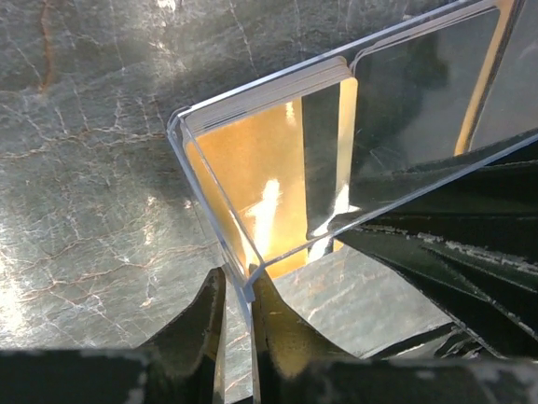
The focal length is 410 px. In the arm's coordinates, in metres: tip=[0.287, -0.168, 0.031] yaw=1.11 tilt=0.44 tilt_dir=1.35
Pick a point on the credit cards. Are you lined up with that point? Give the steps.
Credit cards: pixel (268, 177)
Spot straight below the gripper: (228, 255)
Gap right in the image ≈ 0.017 m
Gap up in the image ≈ 0.032 m
Image right, in the arm's axes = (cos(yaw), sin(yaw)) = (cos(1.11), sin(1.11)) = (0.445, 0.896)
Image up, in the arm's axes = (-sin(yaw), cos(yaw)) = (-0.896, 0.445)
Move = gap right · image right + gap up · image up = 0.017 · (0.445, 0.896) + 0.032 · (-0.896, 0.445) = (-0.021, 0.029) m
Goal = tip + move = (0.287, -0.168) + (-0.021, 0.029) = (0.266, -0.139) m
Length of the move = √((-0.021)² + 0.029²) = 0.036 m
Lined up (within 0.02 m)? 0.036 ≥ 0.02, so no
